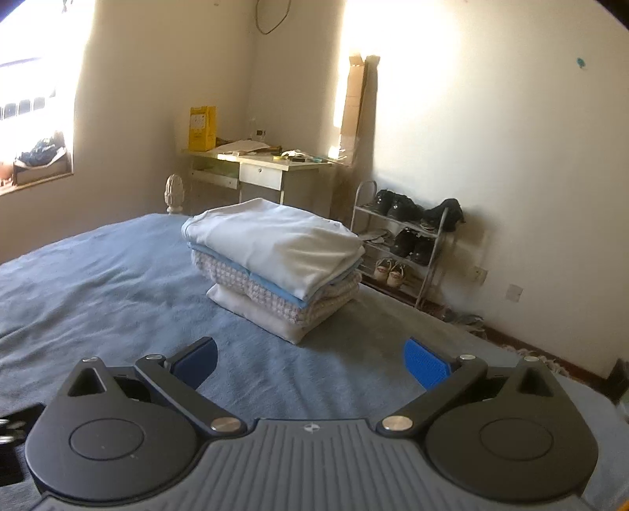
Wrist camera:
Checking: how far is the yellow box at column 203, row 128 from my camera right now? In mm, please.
The yellow box at column 203, row 128 sits about 1510 mm away.
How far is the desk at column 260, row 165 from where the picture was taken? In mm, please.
I'd estimate 1383 mm.
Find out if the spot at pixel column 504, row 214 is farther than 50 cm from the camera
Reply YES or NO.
YES
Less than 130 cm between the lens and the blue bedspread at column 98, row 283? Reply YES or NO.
YES
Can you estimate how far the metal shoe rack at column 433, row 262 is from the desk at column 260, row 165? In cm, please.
approx 97.2 cm
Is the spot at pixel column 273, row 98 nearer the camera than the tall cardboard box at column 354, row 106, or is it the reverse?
The tall cardboard box at column 354, row 106.
